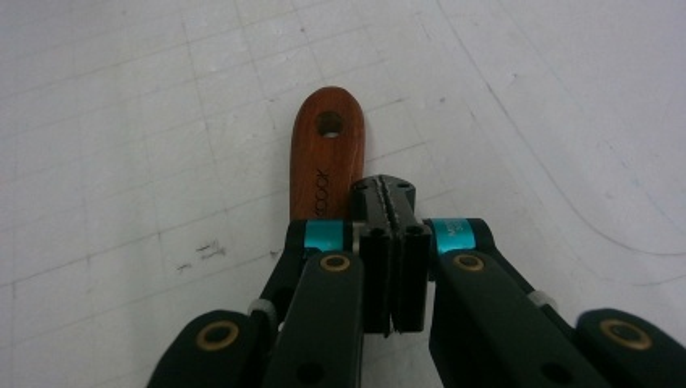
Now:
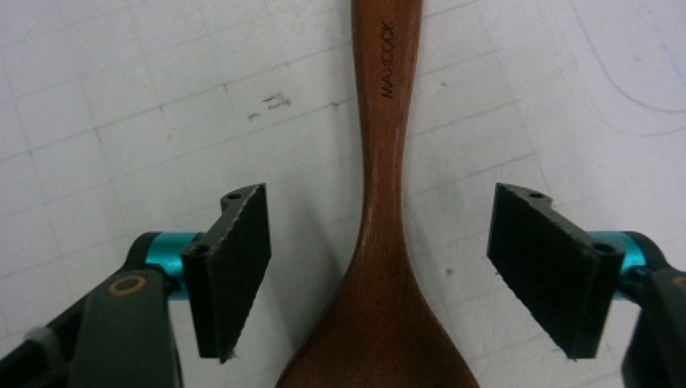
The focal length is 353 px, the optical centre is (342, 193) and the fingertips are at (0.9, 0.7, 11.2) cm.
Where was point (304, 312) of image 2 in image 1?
out of view
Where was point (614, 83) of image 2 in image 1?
[588, 223]
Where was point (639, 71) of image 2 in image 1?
[615, 210]
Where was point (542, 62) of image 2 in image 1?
[503, 202]
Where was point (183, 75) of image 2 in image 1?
[119, 222]
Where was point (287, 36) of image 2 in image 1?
[229, 182]
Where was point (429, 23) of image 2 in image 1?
[374, 166]
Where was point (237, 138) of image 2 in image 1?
[162, 292]
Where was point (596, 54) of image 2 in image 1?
[561, 192]
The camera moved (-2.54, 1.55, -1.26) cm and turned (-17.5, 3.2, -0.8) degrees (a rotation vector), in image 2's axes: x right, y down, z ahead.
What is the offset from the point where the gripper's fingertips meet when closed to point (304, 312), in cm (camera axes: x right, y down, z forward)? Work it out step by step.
In image 1: out of view, so can't triangulate
Depth ≈ 11.8 cm
Right of the camera = (x − centre x) × depth ÷ focal length = (304 − 342) × 11.8 ÷ 353 = -1.3 cm
Down from the camera = (y − centre y) × depth ÷ focal length = (312 − 193) × 11.8 ÷ 353 = 4.0 cm
From the fingertips = (right, down, depth) − fingertips = (-1.3, 4.0, 11.8) − (0.9, 0.7, 11.2) = (-2.2, 3.3, 0.6) cm
Would closing now pinch that exact spot? no
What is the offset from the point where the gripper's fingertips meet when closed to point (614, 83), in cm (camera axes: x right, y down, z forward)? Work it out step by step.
In image 1: (588, 223)
Lens distortion: small
Corrected for the turn = (588, 223) rotated by (17.5, -3.2, 0.8) degrees = (564, 118)
Parallax in x = 564 − 614 = -50 px
Pixels from centre = 564 − 342 = 222 px
Depth = (focal length × move right − pixels from centre × move ahead) ÷ parallax = (353 × (-2.54) − 222 × (-1.26)) ÷ (-50) = (-896.62 − (-279.72)) ÷ (-50) = -616.9 ÷ (-50) = 12.3 cm
Right of the camera = (x − centre x) × depth ÷ focal length = (614 − 342) × 12.3 ÷ 353 = 9.5 cm
Down from the camera = (y − centre y) × depth ÷ focal length = (83 − 193) × 12.3 ÷ 353 = -3.8 cm
From the fingertips = (right, down, depth) − fingertips = (9.5, -3.8, 12.3) − (0.9, 0.7, 11.2) = (8.6, -4.5, 1.1) cm
Would closing now pinch that exact spot? no
